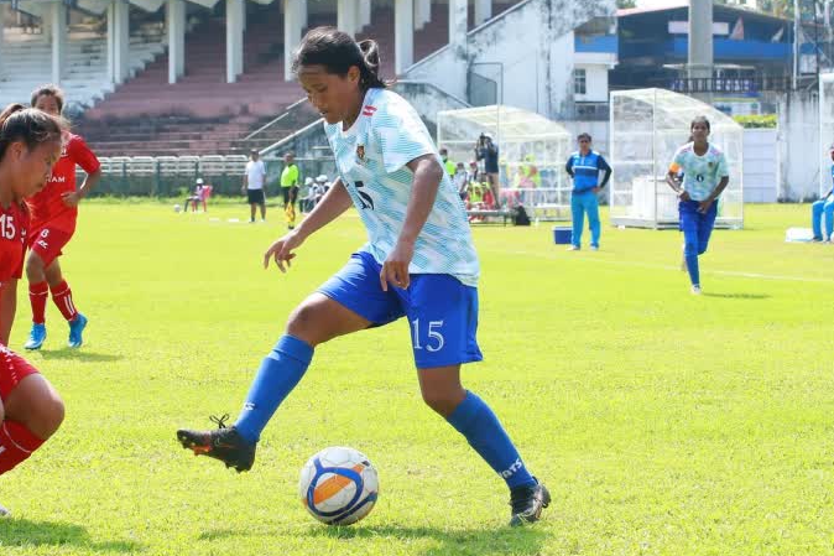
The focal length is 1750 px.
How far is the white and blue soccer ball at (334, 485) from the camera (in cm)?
650.8
